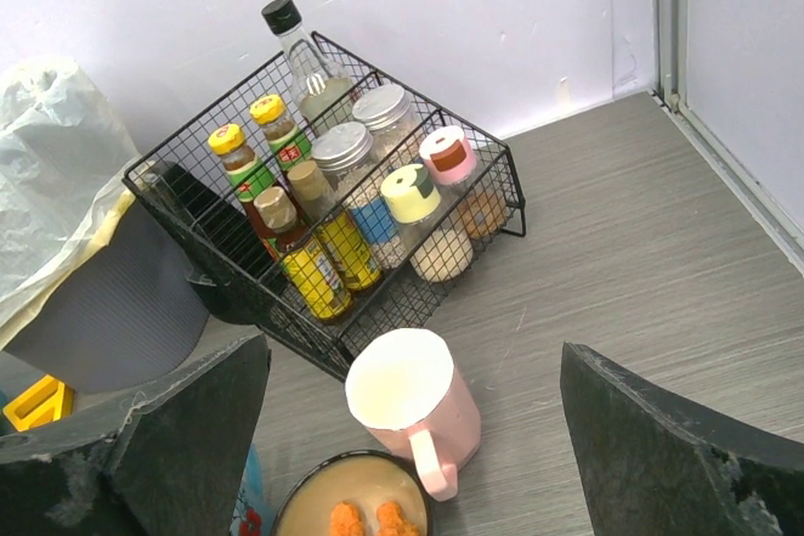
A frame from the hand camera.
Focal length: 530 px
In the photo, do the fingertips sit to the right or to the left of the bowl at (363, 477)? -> Right.
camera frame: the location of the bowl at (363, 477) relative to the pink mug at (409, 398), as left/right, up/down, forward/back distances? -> Left 0.037 metres, down 0.071 metres, forward 0.047 metres.
